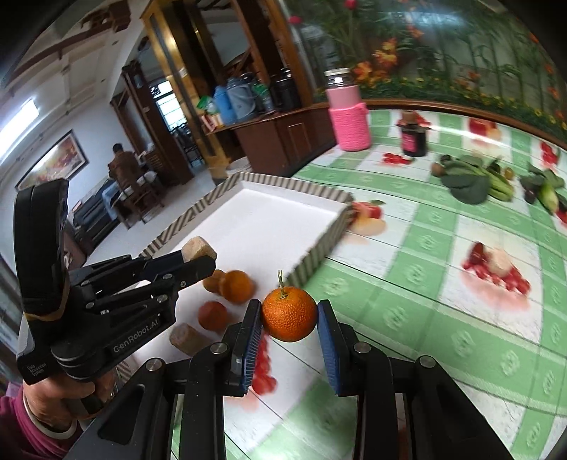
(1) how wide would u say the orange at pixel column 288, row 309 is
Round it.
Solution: Approximately 3 centimetres.
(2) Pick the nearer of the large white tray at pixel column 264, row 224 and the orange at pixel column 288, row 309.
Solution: The orange.
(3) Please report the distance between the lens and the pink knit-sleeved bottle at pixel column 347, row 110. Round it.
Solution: Approximately 36 centimetres.
